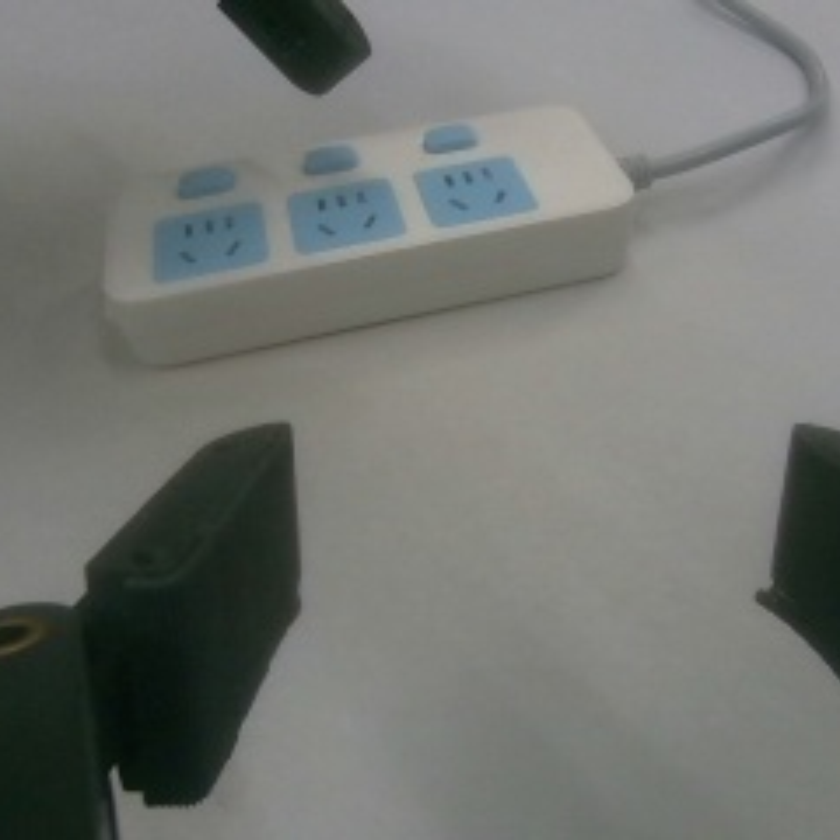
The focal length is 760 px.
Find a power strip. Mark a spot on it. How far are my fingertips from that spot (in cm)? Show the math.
Where the fingertips would meet: at (531, 463), depth: about 11.2 cm
Power strip: at (379, 229), depth: about 23.1 cm
Forward = object depth - fingertip depth = 23.1 - 11.2 = 11.9 cm
Right of the fingertips: about -3.7 cm
Down from the fingertips: about -6.4 cm
Total distance = sqrt(forward^2 + right^2 + down^2) = sqrt(11.9^2 + (-3.7)^2 + (-6.4)^2) = 14.0 cm
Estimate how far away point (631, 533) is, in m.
0.19
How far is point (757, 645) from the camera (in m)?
0.17
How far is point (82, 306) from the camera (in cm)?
25.7
